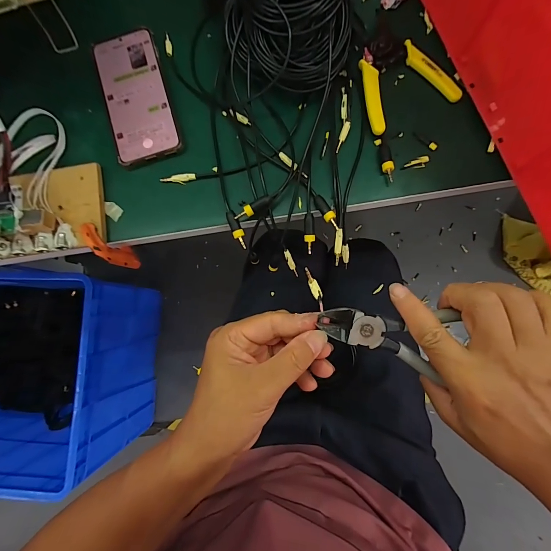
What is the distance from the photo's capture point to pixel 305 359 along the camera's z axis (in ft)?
0.692

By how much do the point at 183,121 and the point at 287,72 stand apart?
131 millimetres

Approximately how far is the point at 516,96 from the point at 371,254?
249mm

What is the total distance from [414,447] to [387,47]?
1.587ft

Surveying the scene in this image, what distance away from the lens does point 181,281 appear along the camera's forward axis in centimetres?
109.8

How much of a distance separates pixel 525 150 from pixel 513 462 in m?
0.276

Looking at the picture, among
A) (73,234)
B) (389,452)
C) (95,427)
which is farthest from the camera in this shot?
(95,427)

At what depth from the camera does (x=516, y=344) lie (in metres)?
0.192

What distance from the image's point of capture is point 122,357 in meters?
0.847

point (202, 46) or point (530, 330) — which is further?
point (202, 46)

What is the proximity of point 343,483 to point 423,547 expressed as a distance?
0.387 ft

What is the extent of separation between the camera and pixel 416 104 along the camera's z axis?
34.5cm

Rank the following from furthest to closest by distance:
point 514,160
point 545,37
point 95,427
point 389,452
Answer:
point 95,427
point 389,452
point 514,160
point 545,37

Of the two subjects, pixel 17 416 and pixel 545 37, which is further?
pixel 17 416

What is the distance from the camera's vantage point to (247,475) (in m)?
0.376

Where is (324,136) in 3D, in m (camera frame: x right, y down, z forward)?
(0.055, -0.157, 0.347)

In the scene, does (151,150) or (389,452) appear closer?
(151,150)

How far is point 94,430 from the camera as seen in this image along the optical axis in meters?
0.742

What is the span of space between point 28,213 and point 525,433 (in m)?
0.471

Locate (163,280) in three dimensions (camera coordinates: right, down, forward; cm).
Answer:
(-39.3, 1.7, 107.7)

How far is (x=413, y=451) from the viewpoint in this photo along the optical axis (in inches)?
15.50

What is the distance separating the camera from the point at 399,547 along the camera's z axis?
1.095ft

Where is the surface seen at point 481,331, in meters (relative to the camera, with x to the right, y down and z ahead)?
(0.131, 0.036, 0.196)
